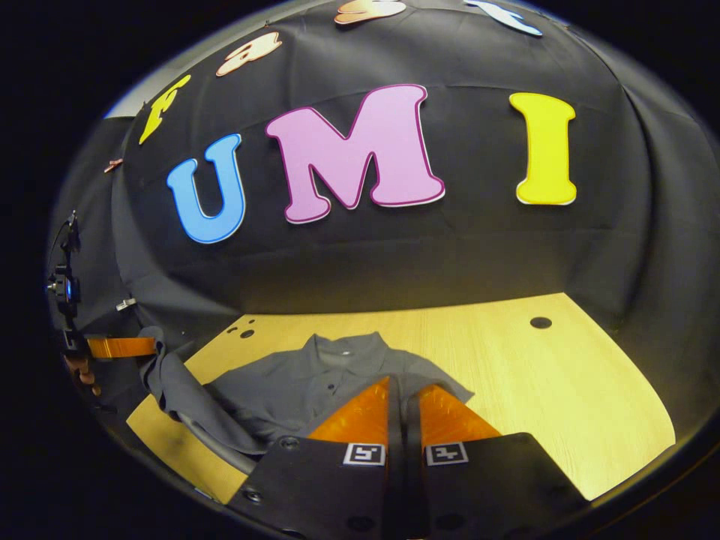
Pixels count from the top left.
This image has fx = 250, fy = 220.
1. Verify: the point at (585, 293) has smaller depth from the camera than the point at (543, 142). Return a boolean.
False
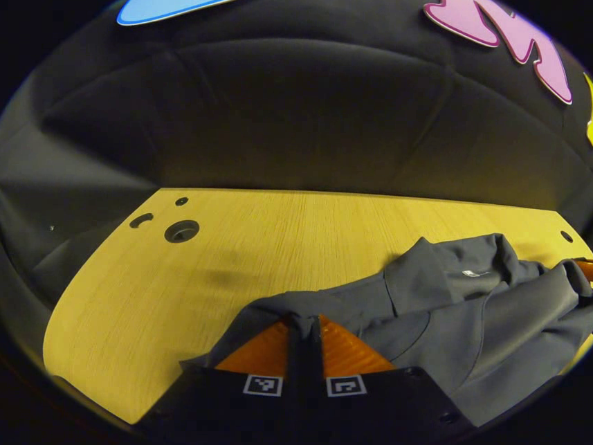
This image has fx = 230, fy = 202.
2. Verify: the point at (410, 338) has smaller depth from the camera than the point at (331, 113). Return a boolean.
True
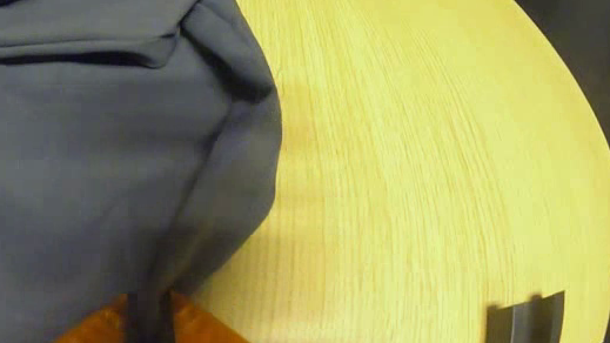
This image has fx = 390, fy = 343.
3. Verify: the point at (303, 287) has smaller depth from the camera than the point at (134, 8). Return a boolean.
True
